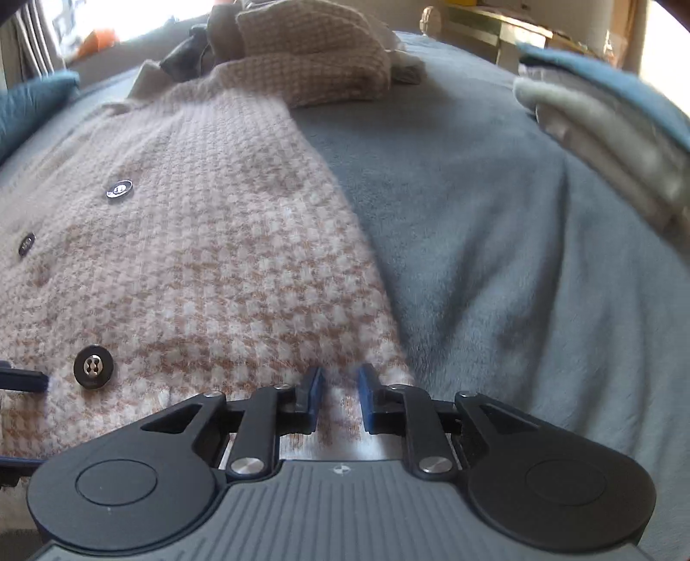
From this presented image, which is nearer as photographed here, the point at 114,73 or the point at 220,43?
the point at 220,43

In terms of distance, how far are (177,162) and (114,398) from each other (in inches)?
8.59

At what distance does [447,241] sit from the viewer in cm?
20.2

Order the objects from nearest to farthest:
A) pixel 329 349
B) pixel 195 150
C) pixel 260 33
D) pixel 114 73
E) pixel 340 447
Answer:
pixel 340 447 → pixel 329 349 → pixel 195 150 → pixel 260 33 → pixel 114 73

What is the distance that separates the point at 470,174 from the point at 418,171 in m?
0.047

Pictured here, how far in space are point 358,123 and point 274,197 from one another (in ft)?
0.513

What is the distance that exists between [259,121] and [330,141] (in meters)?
0.073

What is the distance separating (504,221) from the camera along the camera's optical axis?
0.215 meters

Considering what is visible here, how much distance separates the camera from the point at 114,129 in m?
0.323

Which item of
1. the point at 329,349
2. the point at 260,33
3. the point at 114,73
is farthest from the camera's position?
the point at 114,73

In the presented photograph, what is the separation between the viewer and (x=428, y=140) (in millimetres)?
284

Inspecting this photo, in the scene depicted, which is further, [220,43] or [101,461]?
[220,43]

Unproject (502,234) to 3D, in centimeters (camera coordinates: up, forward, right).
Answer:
(4.4, 20.8, 11.2)

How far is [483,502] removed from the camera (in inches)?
1.77

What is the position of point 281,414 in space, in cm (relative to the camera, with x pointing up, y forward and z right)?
(-3.3, 8.7, -1.8)

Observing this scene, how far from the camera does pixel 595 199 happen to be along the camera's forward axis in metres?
0.239

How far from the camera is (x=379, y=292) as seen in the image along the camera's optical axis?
16.9 centimetres

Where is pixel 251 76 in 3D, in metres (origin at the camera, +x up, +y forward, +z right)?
(0.297, 0.351, -0.124)

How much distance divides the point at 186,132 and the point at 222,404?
0.328 metres

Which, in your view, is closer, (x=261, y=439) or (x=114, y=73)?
(x=261, y=439)

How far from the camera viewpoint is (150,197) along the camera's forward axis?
0.743 feet

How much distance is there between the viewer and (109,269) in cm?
18.2

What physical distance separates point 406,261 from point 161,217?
0.179 metres
